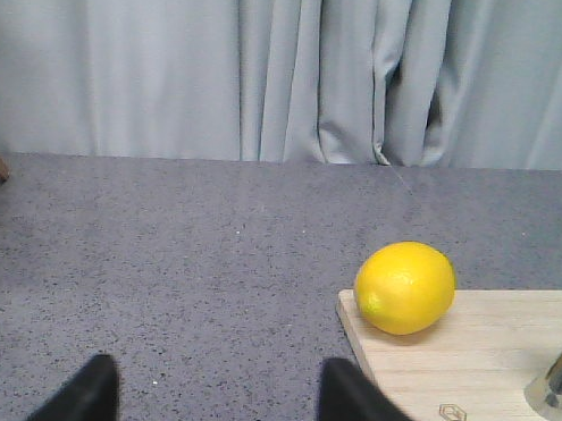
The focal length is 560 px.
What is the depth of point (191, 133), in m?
0.75
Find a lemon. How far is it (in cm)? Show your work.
Pixel: (407, 280)
Edges: (354, 288), (454, 288)
Size in the image = 454 − 354 = 100 px
Physical size ≈ 7.2 cm
Depth = focal length × physical size / size in the image = 560 × 7.2 / 100 = 40.3 cm
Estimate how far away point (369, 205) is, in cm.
66.5
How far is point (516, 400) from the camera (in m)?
0.38
